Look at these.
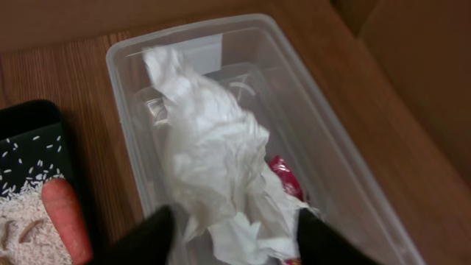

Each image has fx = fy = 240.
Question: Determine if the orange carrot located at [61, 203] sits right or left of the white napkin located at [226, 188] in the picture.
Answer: left

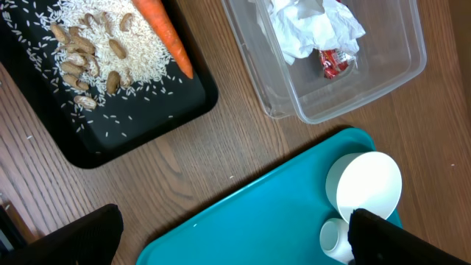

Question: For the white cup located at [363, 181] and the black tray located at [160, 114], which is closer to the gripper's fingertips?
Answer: the black tray

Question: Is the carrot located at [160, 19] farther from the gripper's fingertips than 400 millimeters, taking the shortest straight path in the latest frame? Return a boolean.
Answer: false

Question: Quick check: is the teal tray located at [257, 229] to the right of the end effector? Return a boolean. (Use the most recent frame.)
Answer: true

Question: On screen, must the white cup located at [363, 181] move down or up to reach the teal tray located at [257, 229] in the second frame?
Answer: down

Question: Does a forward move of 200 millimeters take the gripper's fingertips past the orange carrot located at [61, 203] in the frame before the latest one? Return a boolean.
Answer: true

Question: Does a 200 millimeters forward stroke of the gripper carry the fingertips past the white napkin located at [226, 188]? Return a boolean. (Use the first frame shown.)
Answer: true

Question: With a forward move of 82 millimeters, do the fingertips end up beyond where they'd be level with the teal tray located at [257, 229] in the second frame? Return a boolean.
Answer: false

